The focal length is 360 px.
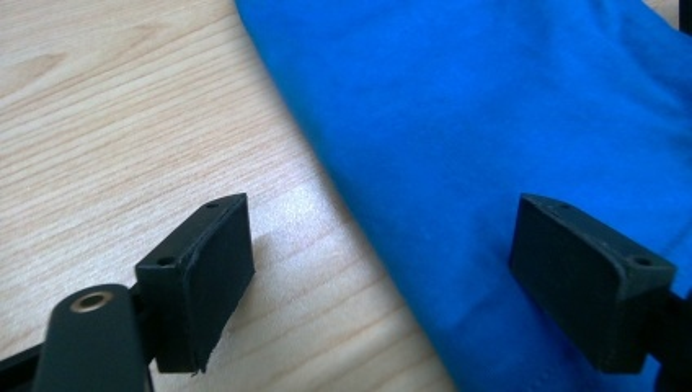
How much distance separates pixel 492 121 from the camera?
114 mm

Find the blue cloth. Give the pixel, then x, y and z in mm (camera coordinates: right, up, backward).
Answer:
(490, 105), at (48, 30, -117)

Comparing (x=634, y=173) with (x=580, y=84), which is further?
(x=580, y=84)

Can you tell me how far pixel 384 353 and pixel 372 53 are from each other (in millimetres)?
98

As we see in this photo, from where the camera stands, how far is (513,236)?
0.317 ft

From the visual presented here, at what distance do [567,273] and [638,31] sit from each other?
0.131 metres

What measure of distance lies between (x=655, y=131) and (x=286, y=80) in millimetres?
125

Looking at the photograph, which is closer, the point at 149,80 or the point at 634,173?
the point at 634,173

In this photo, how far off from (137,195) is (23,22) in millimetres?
96

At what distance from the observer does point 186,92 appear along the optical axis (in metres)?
0.129

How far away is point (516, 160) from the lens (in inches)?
4.21

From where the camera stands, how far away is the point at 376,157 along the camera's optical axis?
105mm

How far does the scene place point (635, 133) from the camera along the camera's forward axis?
0.382 ft

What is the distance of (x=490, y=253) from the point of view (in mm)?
94

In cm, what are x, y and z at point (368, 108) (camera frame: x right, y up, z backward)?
(0.7, 2.8, -11.3)

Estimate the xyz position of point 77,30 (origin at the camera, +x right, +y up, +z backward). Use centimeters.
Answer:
(-10.6, 6.6, -13.9)

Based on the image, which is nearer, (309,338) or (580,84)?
(309,338)

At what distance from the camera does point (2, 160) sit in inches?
4.42
